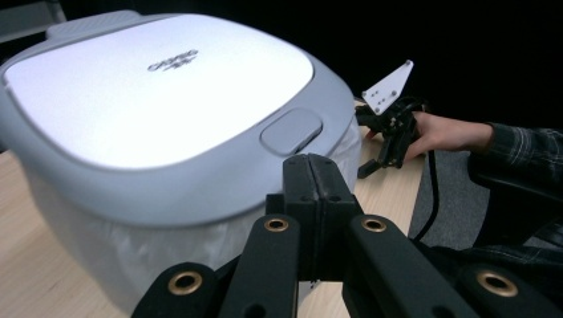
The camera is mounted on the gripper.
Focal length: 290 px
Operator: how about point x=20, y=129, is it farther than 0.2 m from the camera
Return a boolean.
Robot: False
